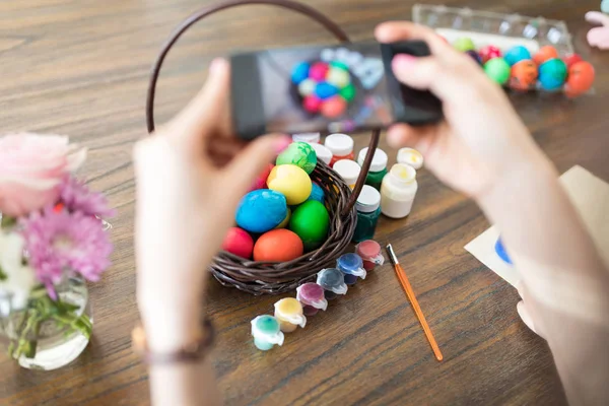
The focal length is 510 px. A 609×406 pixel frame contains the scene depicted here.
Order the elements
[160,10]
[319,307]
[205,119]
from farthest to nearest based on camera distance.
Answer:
1. [160,10]
2. [319,307]
3. [205,119]

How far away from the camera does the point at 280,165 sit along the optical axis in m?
0.77

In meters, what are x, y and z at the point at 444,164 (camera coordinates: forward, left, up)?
(0.63, -0.17, 0.05)

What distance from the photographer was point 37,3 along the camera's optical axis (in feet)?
4.02

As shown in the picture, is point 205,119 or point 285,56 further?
point 285,56

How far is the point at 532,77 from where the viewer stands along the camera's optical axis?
1.11 m

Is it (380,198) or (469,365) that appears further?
(380,198)

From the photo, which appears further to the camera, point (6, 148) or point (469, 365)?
point (469, 365)

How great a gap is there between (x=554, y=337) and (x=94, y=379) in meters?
0.54

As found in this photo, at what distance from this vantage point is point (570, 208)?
532 millimetres

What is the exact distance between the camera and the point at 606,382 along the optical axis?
0.55 m

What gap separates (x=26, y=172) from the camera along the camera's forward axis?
49cm

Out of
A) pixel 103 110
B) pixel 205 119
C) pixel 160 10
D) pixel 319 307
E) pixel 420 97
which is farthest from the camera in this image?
pixel 160 10

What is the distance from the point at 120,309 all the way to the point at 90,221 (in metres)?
0.22

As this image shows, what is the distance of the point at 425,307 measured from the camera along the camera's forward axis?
727 mm

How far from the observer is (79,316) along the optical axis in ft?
1.90

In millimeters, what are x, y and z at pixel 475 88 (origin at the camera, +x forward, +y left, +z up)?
(527, -176, 118)

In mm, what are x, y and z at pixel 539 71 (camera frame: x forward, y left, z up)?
(1127, -517, 289)

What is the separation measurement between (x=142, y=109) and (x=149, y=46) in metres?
0.23

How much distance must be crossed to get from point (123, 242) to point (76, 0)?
793mm

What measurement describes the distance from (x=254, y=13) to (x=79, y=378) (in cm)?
96

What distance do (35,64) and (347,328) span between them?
0.84 metres

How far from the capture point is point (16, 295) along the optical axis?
0.48 m
